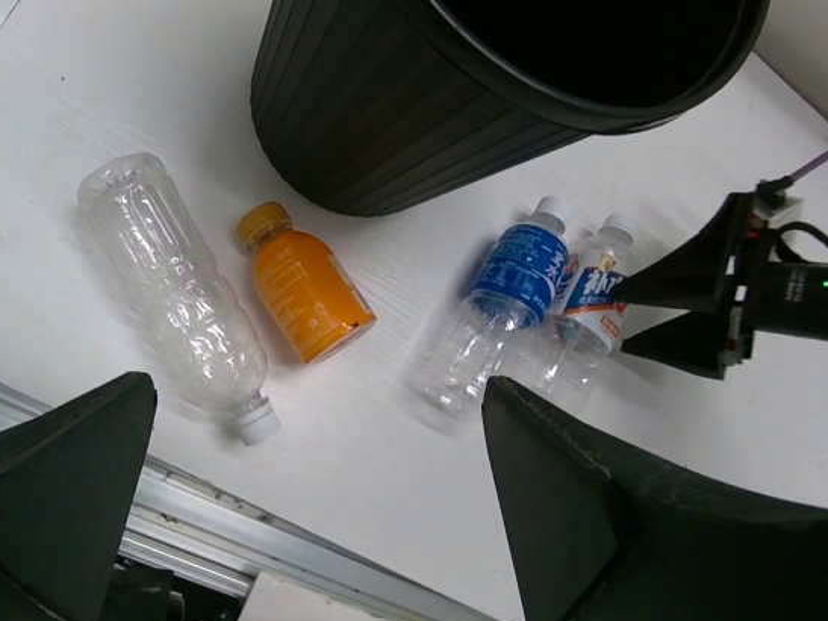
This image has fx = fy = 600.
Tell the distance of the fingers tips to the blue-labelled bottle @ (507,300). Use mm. Roughly 366 mm.
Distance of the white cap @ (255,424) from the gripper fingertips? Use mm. My estimate: 270 mm.
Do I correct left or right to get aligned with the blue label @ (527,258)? Right, judging by the image.
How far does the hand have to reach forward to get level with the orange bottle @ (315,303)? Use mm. The orange bottle @ (315,303): 186 mm.
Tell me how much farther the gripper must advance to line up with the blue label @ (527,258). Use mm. Approximately 270 mm.
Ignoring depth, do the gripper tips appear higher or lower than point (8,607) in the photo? The gripper tips are higher in the photo.
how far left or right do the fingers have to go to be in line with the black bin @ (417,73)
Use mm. Maybe 39 mm to the right.
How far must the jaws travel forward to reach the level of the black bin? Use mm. About 168 mm, forward only.
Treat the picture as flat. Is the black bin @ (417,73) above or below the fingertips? The black bin @ (417,73) appears above the fingertips in the picture.
